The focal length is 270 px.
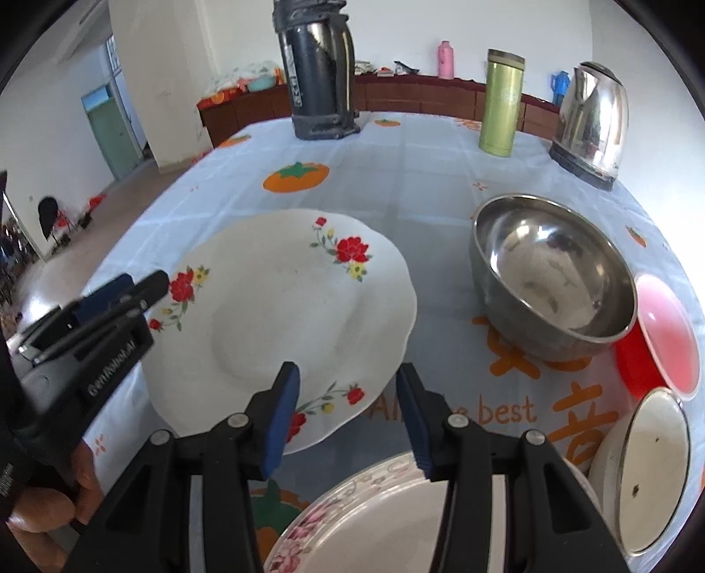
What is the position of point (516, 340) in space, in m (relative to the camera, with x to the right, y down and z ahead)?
(0.097, 0.022, 0.130)

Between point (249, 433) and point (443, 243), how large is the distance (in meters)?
0.209

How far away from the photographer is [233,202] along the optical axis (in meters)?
0.305

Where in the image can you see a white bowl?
[648,472]

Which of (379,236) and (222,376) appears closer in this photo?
(222,376)

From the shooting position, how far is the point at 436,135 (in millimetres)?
401

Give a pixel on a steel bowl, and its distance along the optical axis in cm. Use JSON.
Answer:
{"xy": [551, 273], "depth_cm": 14.8}

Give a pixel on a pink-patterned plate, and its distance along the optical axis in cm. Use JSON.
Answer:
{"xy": [375, 520], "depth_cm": 9.8}

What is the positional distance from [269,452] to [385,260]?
0.420 feet

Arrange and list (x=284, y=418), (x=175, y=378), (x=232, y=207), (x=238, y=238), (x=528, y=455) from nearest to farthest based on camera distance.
(x=528, y=455) → (x=284, y=418) → (x=175, y=378) → (x=238, y=238) → (x=232, y=207)

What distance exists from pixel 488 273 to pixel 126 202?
13.605 feet

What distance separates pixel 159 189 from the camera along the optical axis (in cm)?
253.1

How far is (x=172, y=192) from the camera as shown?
37.9cm

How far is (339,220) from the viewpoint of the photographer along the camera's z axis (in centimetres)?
19.0

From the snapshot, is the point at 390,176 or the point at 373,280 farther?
the point at 390,176

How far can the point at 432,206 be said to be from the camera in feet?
0.838

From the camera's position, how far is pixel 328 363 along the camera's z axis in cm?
15.2

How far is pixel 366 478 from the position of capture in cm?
9.8

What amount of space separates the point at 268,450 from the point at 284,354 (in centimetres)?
9.9

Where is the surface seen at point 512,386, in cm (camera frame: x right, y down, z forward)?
(10.4, 5.3, 13.8)

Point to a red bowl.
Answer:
(661, 335)
